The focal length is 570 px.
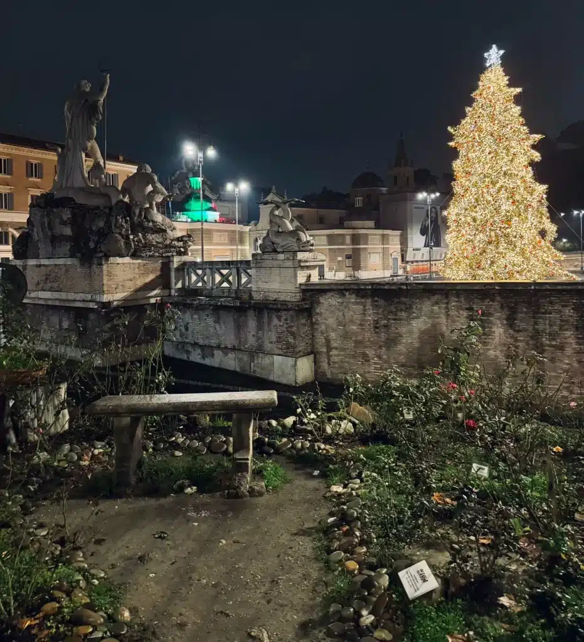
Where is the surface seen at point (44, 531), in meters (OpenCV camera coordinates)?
(-2.41, 2.05, 5.55)

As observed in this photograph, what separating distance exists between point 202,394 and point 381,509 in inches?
100

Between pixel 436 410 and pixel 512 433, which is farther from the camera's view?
pixel 436 410

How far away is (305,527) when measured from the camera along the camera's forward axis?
5.93m

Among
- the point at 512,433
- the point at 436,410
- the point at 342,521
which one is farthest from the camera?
the point at 436,410

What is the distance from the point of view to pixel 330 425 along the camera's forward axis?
9281 mm

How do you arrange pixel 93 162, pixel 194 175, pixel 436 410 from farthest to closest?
pixel 194 175, pixel 93 162, pixel 436 410

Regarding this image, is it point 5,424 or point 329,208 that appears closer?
point 5,424

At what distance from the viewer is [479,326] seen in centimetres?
1069

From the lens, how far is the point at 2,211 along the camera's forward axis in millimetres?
32969

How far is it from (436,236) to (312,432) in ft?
157

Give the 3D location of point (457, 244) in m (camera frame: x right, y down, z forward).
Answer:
(4.10, -1.90, 14.12)

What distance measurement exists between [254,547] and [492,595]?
7.17ft

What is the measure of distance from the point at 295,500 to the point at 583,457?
360cm

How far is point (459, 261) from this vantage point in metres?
14.2

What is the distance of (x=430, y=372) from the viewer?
31.7ft

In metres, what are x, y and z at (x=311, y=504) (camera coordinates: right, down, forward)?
(0.22, 2.11, 6.54)

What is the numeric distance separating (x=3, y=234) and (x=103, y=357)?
73.8 ft

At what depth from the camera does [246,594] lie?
15.5ft

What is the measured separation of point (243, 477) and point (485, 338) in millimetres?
6217

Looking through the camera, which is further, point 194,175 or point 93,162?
point 194,175

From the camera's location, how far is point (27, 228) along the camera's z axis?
55.8 ft

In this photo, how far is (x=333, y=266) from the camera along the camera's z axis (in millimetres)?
43688
